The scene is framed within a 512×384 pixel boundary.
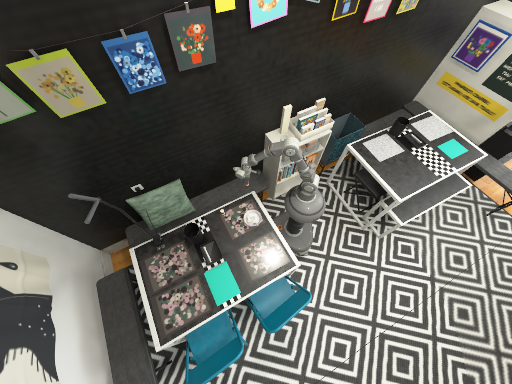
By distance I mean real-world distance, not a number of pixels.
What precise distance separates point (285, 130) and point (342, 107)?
2.877 feet

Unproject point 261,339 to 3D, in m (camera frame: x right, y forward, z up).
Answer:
(0.052, 2.041, -1.390)

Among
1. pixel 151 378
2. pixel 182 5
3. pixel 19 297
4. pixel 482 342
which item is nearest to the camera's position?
pixel 182 5

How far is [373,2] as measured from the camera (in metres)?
1.52

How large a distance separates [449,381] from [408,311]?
0.57 metres

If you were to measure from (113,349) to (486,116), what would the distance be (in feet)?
14.47

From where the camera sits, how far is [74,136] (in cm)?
126.9

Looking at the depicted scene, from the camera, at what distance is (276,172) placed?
224.4 cm

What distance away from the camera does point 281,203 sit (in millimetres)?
2749

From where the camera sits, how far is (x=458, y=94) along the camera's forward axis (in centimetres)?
268.5

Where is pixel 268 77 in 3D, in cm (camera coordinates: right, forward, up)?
(9.4, 162.1, 85.7)

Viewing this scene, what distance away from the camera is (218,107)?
1611 millimetres

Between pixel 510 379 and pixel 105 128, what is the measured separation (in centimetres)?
381.8

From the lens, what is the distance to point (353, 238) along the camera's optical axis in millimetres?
2534

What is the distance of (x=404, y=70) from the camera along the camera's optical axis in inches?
97.54

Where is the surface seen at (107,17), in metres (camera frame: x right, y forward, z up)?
(-0.650, 0.949, 0.764)

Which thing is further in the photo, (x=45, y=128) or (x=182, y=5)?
(x=45, y=128)

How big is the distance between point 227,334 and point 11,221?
168.2 cm

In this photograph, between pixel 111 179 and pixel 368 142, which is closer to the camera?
pixel 111 179

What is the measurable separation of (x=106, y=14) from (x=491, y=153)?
395.1 centimetres

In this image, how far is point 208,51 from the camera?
4.045ft

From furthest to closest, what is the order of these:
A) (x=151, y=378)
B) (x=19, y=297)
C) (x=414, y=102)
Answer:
1. (x=414, y=102)
2. (x=151, y=378)
3. (x=19, y=297)

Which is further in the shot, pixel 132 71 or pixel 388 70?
pixel 388 70
